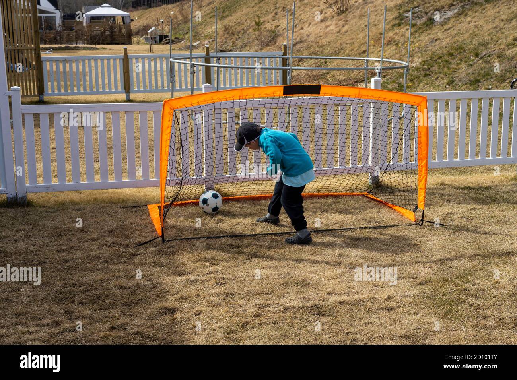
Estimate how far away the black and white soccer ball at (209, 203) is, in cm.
680.9
